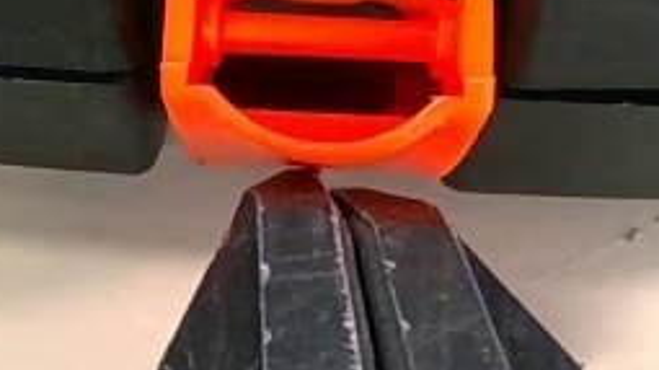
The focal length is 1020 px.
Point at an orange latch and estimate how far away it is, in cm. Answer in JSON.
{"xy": [401, 76], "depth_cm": 9.1}
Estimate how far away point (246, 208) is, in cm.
8.5
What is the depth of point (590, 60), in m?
0.090
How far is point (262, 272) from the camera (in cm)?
7.5
